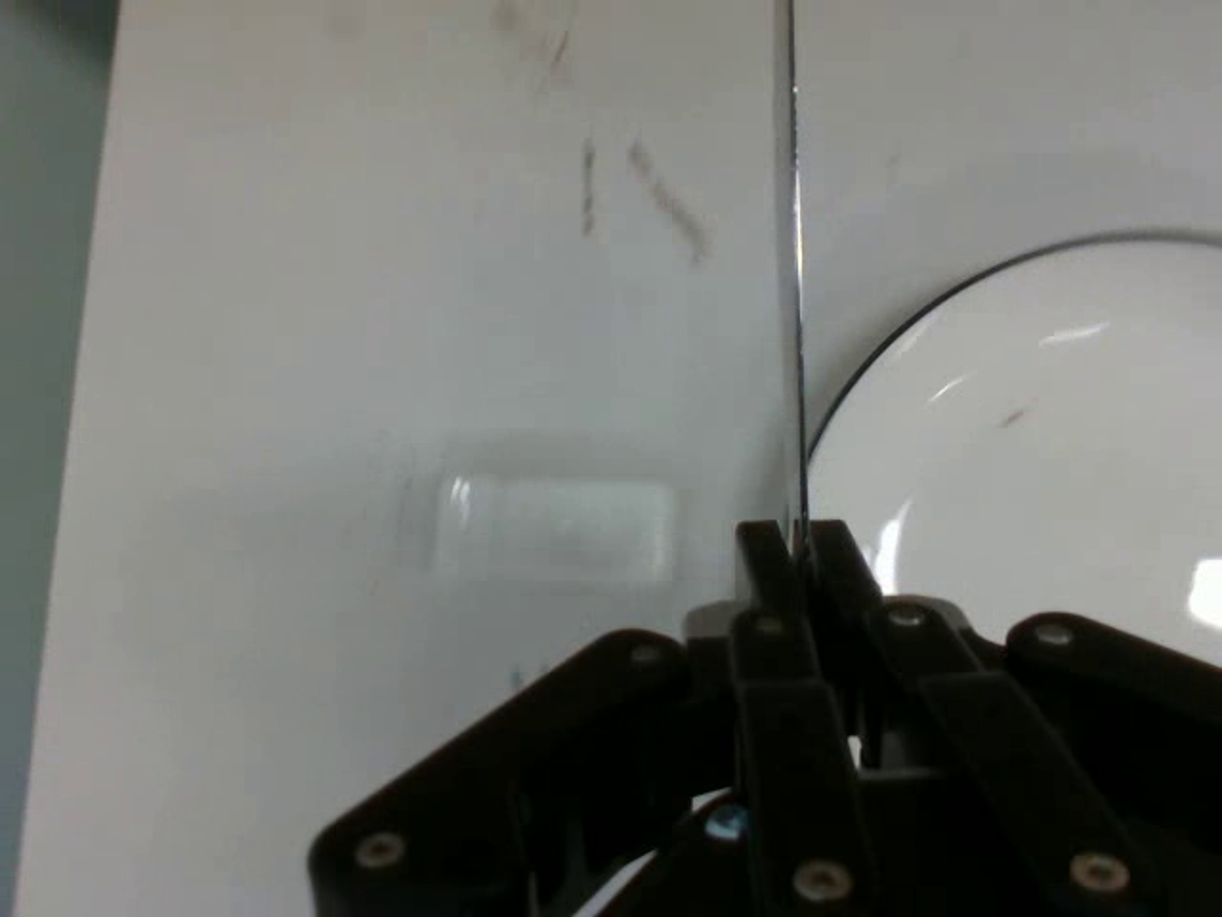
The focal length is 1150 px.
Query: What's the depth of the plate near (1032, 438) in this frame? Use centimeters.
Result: 33.0 centimeters.
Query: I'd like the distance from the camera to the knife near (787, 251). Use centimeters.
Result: The knife near (787, 251) sits about 35.8 centimeters away.
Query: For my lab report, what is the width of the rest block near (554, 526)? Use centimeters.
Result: 3.2 centimeters
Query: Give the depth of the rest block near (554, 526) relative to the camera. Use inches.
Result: The rest block near (554, 526) sits about 14.3 inches away.
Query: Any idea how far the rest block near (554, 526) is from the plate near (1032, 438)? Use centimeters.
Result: roughly 14.4 centimeters
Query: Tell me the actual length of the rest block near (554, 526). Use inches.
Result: Roughly 3.1 inches.
